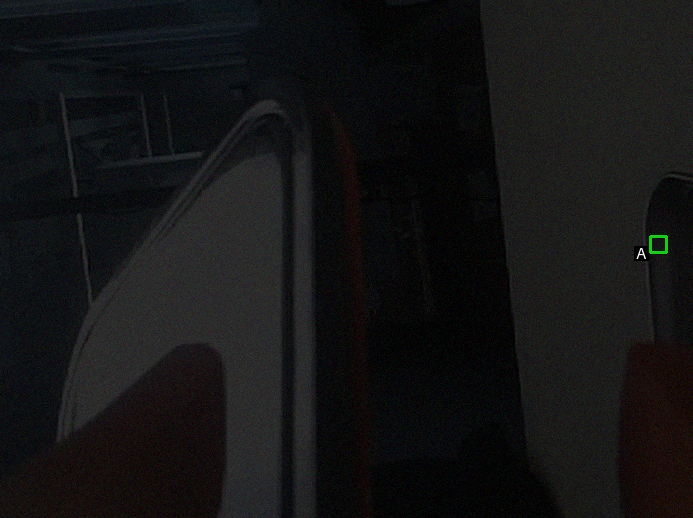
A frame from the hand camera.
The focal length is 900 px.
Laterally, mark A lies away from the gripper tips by 4 inches to the right.
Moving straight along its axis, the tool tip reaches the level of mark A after 11 inches.
